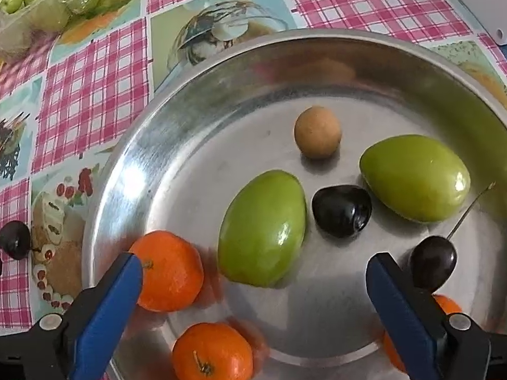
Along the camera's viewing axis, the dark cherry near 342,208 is 13.7 centimetres out.
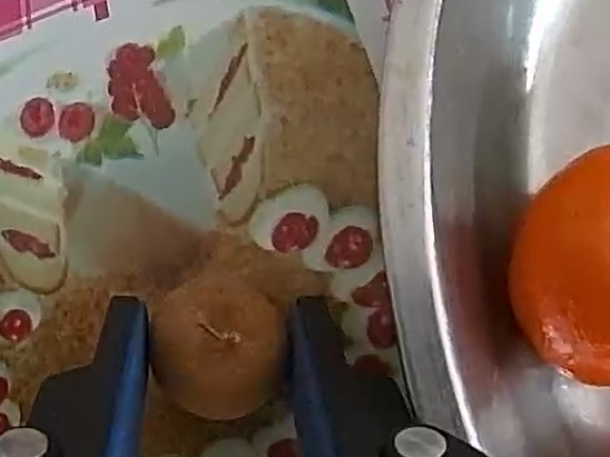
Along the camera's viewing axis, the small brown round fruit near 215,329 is 11.5 centimetres out.
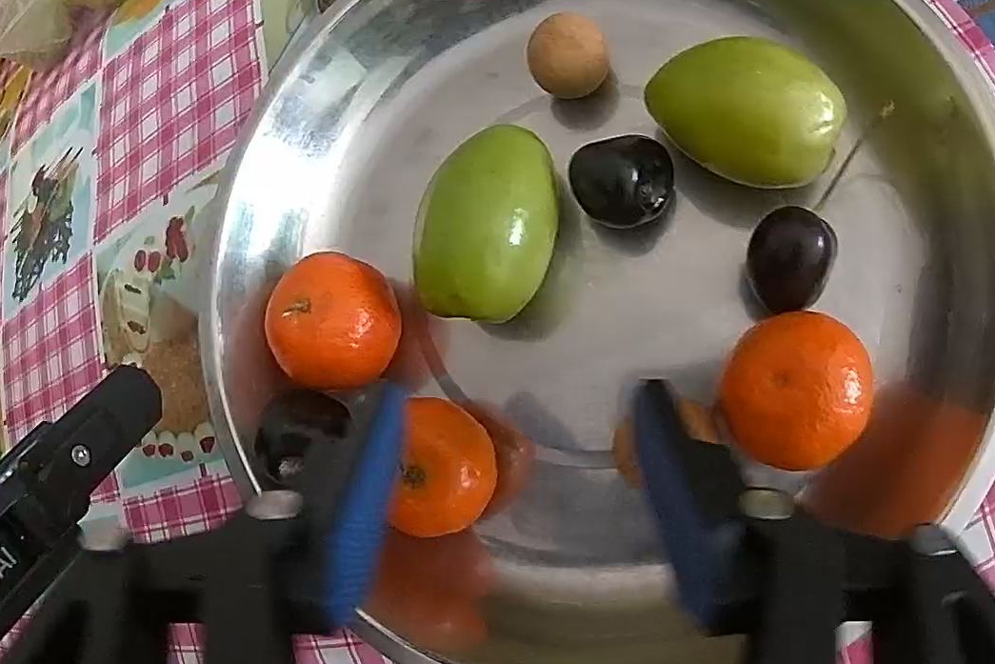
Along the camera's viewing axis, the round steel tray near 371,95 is 19.6 centimetres out.
